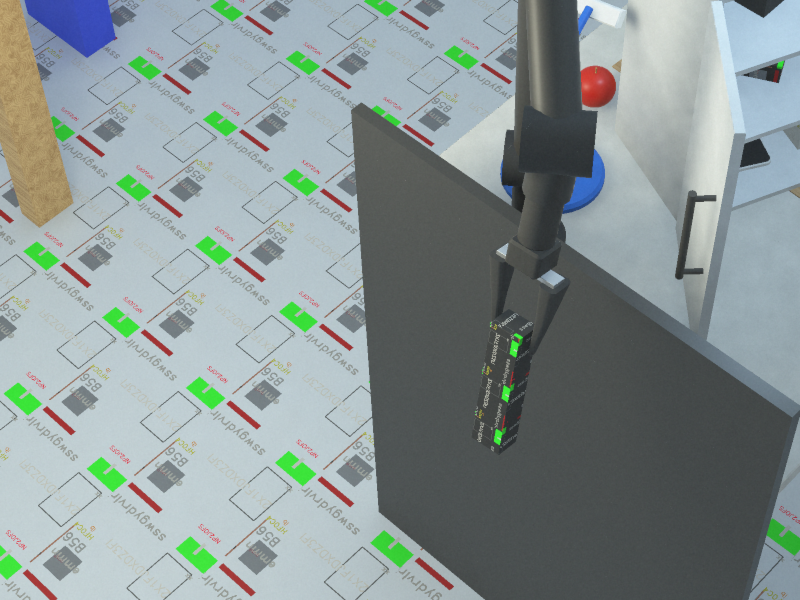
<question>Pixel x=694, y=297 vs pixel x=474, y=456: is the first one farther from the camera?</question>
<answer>no</answer>
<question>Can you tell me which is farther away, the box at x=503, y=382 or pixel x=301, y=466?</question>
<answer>pixel x=301, y=466</answer>
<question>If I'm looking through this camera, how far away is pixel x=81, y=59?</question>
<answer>roughly 3.97 m</answer>
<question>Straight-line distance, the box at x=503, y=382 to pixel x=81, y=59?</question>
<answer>roughly 2.07 m</answer>
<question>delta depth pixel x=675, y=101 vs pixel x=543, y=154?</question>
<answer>roughly 0.45 m</answer>
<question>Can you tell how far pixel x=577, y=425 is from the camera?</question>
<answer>roughly 2.48 m</answer>
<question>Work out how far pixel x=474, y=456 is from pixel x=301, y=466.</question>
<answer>roughly 0.60 m</answer>
